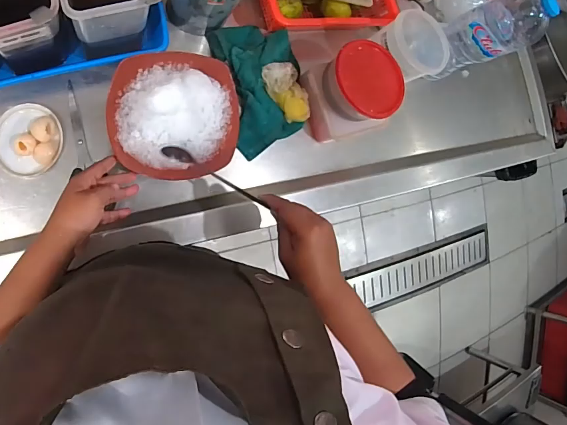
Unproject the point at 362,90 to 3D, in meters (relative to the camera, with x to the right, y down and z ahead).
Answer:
(0.112, -0.159, 0.528)

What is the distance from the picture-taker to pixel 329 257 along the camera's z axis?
0.448m

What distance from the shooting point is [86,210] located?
1.240ft

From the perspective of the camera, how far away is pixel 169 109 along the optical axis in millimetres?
479

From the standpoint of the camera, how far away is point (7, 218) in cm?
47.2

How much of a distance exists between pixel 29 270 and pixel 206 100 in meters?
0.310

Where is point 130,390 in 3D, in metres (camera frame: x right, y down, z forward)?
(-0.078, 0.097, 0.194)

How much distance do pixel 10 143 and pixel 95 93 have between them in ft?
0.459

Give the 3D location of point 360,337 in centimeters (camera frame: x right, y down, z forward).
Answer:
(8.7, 13.1, 42.3)

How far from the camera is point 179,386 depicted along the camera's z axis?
204mm

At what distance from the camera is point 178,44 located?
59.4cm

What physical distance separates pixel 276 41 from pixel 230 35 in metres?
0.075

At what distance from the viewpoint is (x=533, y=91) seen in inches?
34.46

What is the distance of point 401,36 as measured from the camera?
1.756ft

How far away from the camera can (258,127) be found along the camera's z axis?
0.581 metres
